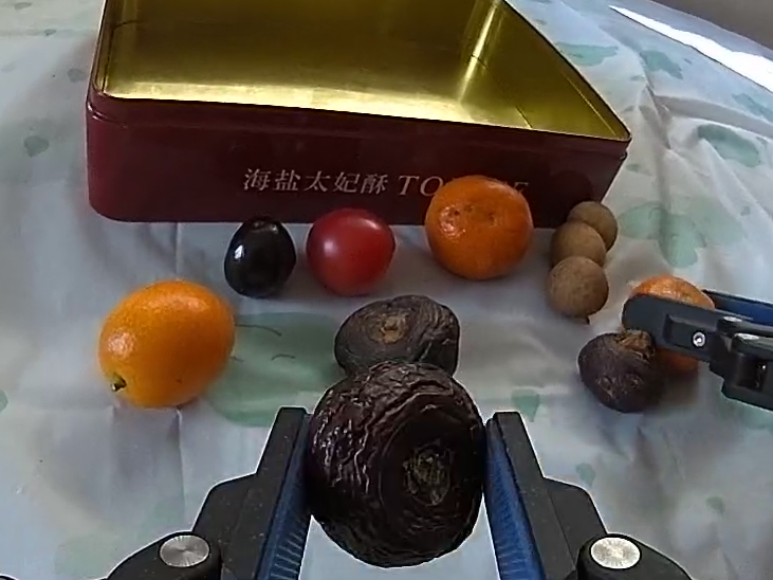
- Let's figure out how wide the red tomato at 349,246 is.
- 29 millimetres
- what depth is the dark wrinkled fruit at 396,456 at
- 104 millimetres
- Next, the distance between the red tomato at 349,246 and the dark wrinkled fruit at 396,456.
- 123 millimetres
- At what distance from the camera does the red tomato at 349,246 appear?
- 220 millimetres
